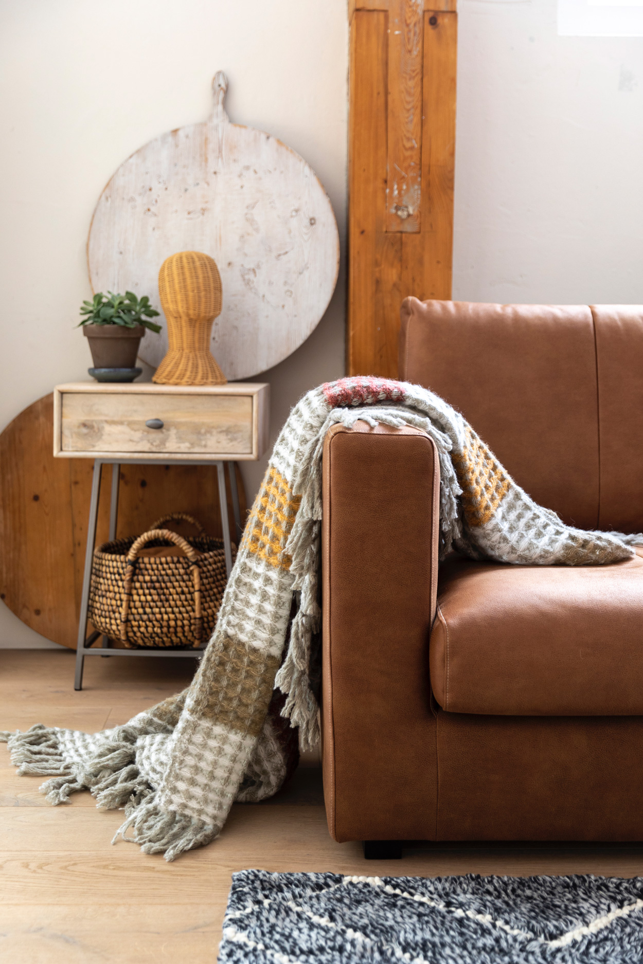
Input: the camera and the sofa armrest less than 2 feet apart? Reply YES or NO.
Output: NO
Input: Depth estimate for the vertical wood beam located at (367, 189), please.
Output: It's about 7.4 feet away.
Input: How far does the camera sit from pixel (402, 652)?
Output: About 5.3 feet from the camera.
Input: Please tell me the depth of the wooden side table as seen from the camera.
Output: The camera is 7.0 feet from the wooden side table.
